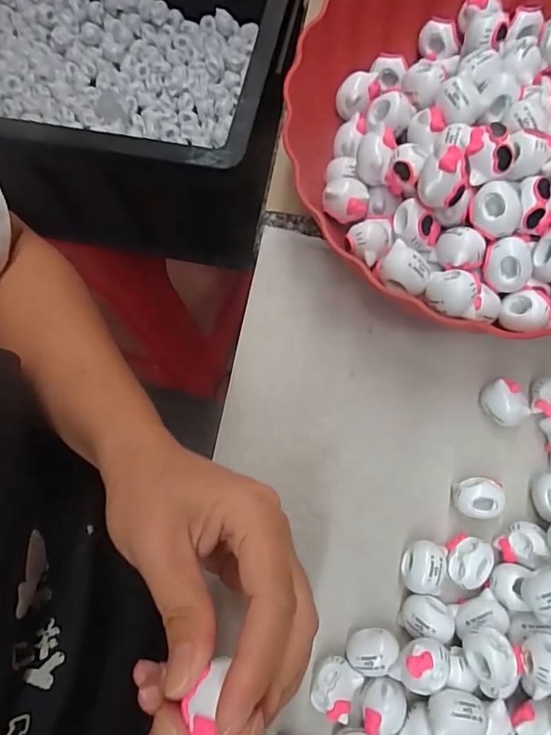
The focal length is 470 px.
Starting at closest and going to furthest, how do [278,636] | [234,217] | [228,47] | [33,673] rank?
1. [278,636]
2. [33,673]
3. [234,217]
4. [228,47]

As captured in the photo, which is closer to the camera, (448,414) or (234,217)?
(448,414)

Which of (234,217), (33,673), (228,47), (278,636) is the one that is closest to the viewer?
(278,636)

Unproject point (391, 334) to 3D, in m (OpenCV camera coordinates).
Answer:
(0.069, -0.014, 0.274)

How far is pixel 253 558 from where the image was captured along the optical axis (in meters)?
0.147

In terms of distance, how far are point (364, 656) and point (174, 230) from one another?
1.564 feet

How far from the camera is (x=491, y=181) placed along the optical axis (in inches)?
9.51

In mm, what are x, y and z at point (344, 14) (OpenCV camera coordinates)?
(43, -194, 304)

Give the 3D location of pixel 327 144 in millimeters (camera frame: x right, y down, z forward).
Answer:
(35, -129, 313)

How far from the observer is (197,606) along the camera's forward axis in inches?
5.92

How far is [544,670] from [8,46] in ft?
2.901

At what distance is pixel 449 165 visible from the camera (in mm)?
233

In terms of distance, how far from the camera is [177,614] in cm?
14.9

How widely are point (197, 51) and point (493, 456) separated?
0.648 m

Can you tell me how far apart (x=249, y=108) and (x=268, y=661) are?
1.420ft

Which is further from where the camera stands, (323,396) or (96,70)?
(96,70)

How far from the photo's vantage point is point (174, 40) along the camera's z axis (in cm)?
69.5

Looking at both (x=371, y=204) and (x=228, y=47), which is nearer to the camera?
(x=371, y=204)

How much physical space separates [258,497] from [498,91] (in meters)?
0.250

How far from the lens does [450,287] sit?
0.727ft

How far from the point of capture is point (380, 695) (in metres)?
0.196

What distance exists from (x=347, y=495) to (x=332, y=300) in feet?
0.377

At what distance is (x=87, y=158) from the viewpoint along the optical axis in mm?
455
